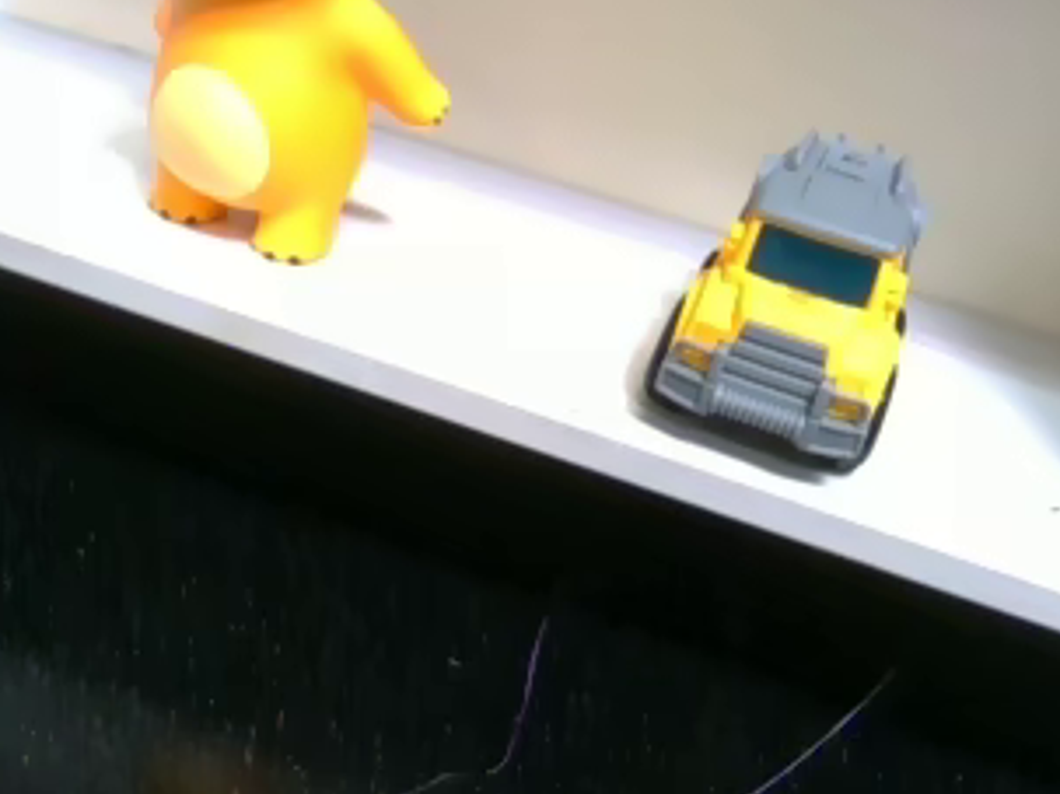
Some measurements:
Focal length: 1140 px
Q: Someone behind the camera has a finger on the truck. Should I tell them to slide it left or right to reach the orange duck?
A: Left
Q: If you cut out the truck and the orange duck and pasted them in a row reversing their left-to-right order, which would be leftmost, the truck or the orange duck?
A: The truck
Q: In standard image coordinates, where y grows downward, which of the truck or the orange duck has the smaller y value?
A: The orange duck
